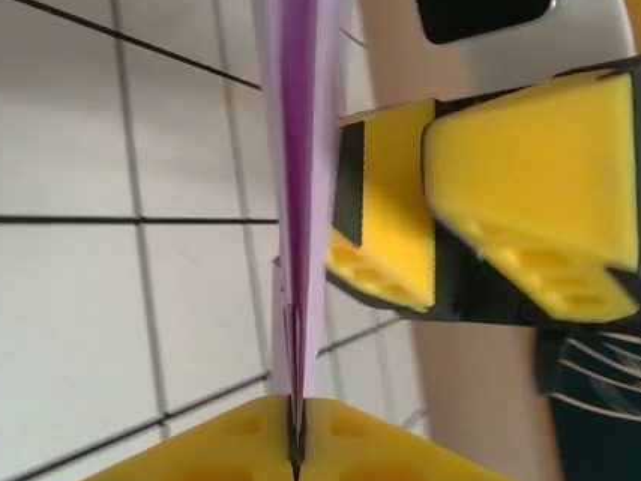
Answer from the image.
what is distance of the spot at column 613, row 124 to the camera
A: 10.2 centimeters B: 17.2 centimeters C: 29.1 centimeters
A
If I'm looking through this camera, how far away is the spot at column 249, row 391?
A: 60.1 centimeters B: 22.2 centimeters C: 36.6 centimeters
C
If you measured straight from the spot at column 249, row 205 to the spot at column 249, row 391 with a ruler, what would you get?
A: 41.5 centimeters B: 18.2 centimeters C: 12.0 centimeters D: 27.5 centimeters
C
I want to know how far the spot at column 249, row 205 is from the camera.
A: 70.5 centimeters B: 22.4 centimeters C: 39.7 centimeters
C
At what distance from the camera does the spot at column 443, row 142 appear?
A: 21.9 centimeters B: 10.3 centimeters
B
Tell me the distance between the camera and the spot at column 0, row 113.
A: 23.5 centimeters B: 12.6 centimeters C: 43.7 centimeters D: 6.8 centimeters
A
